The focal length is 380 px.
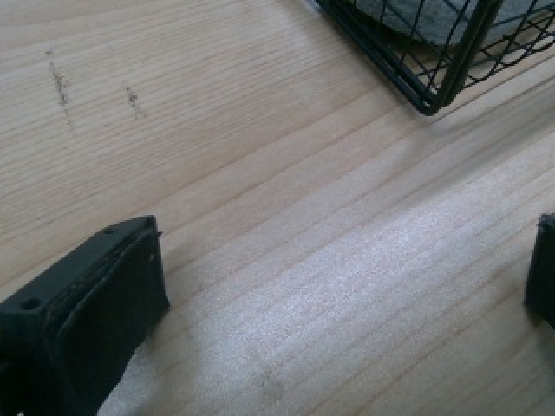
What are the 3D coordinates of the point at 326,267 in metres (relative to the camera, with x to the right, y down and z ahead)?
(0.013, 0.016, 0.099)

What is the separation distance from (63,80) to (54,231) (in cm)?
5.8

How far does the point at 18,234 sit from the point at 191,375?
0.06 m

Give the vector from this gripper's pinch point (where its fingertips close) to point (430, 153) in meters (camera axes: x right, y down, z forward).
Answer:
(0.030, -0.024, 0.000)

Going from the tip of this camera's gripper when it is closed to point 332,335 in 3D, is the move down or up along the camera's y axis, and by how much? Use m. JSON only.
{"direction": "down", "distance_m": 0.024}

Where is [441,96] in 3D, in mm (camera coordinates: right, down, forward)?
(46, -31, 102)

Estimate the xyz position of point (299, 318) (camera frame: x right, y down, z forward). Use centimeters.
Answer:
(0.6, 2.8, 9.4)

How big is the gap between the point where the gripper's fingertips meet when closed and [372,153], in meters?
0.03

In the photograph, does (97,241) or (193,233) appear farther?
(193,233)

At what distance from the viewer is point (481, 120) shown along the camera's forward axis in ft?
0.39

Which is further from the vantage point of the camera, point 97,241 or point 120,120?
point 120,120

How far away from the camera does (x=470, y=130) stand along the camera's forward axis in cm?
11.6

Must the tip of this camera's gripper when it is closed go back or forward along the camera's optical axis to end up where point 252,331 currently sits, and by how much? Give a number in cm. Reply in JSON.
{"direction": "back", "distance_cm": 1.9}

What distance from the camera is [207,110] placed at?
0.413 ft

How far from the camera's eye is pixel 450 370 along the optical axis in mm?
86

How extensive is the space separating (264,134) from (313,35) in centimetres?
4.8

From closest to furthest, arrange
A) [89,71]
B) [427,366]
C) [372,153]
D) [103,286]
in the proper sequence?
[103,286]
[427,366]
[372,153]
[89,71]

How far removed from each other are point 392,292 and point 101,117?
0.348ft

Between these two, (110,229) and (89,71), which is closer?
(110,229)

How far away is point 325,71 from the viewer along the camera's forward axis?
0.13 metres

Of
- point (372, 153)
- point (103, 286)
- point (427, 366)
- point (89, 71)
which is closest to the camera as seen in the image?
point (103, 286)

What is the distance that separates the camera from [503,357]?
8.6 cm

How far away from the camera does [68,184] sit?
0.380 feet

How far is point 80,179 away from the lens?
116 millimetres

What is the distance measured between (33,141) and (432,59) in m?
0.14

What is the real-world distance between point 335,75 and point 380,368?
9.4cm

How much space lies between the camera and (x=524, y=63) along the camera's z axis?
0.13 meters
